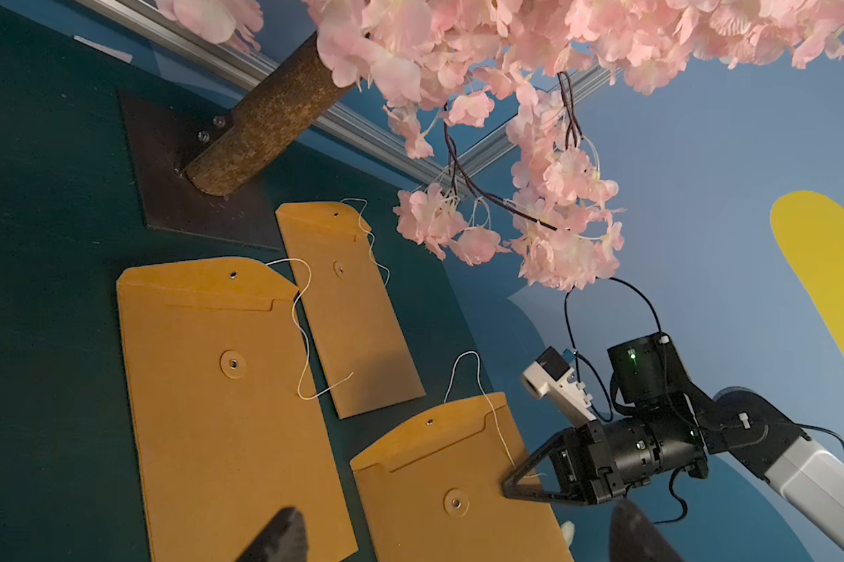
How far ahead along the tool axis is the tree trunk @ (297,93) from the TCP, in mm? 334 mm
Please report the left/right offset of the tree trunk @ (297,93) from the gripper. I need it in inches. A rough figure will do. left: 5 in
